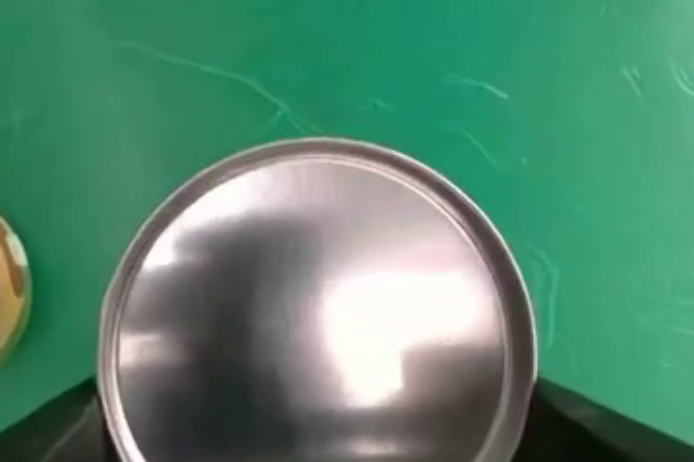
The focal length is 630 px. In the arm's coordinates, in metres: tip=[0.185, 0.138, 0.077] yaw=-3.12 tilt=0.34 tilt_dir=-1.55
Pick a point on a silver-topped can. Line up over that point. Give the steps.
Silver-topped can: at (316, 358)
Going straight down, the gripper lands at: (333, 405)
Gap right in the picture ~ -0.003 m
Gap up in the picture ~ 0.008 m
Picture right, in the arm's axes = (cos(yaw), sin(yaw)) = (cos(-3.12), sin(-3.12)) = (-1.000, -0.022)
Picture up, in the arm's axes = (-sin(yaw), cos(yaw)) = (0.022, -1.000)
Move = gap right * picture right + gap up * picture up = -0.003 * (-1.000, -0.022) + 0.008 * (0.022, -1.000) = (0.003, -0.008) m
Target = tip + move = (0.185, 0.138) + (0.003, -0.008) = (0.188, 0.130) m
Distance to move = sqrt(0.003**2 + (-0.008)**2) = 0.009 m
Lined up already (within 0.02 m)? 0.009 < 0.02, so yes
